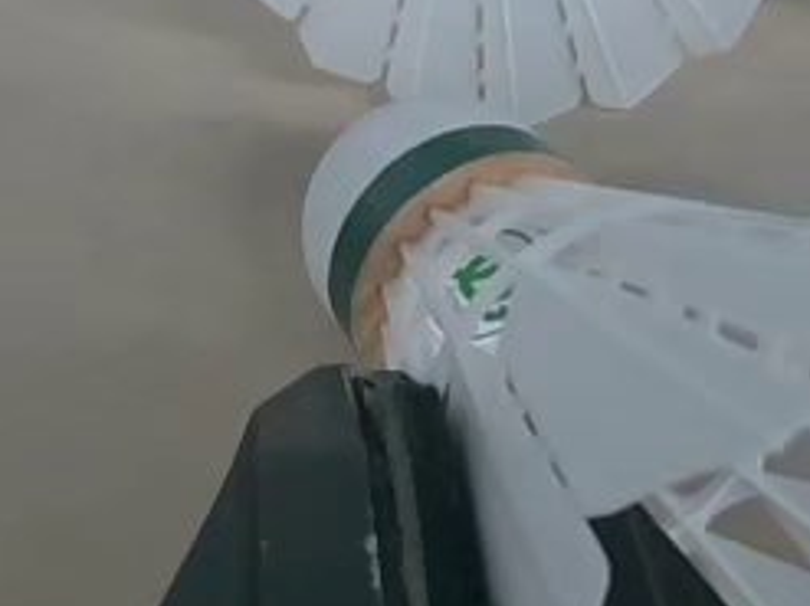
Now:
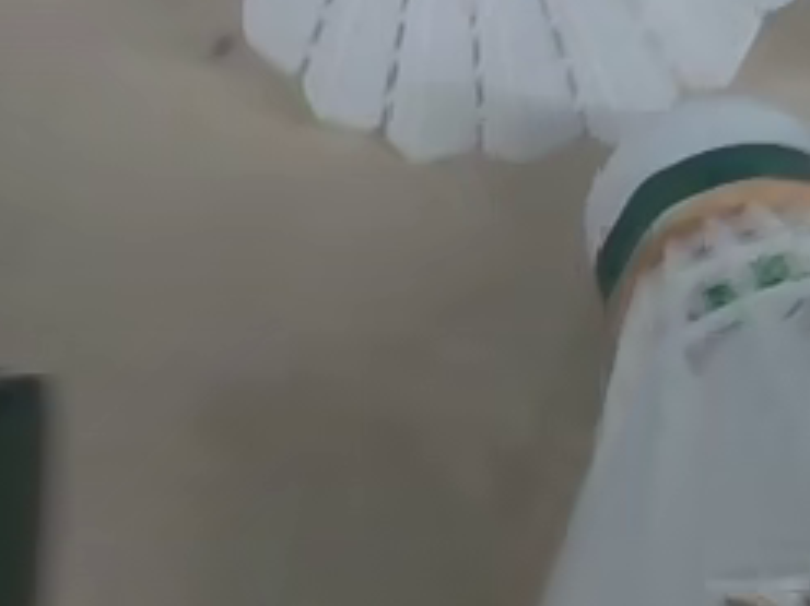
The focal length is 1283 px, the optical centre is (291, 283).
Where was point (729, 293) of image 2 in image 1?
moved
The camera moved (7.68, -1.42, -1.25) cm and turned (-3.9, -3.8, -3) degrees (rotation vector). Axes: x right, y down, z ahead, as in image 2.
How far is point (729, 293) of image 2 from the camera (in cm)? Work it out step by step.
Match in image 1: it moved, so can't triangulate
Depth by eye ≈ 10.9 cm
